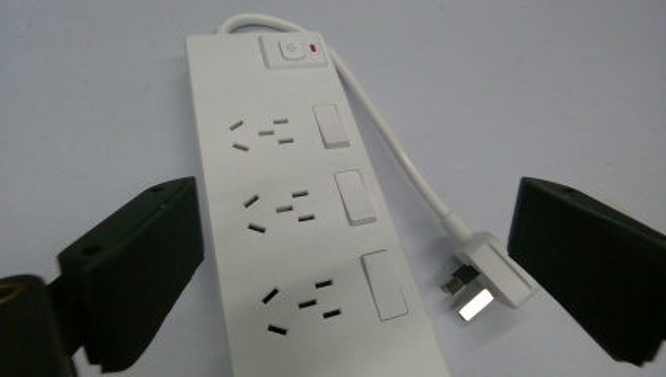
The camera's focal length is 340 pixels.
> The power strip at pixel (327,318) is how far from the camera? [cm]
It's roughly 14cm from the lens.
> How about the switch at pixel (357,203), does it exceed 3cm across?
no
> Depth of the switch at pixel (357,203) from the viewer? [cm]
17cm from the camera.
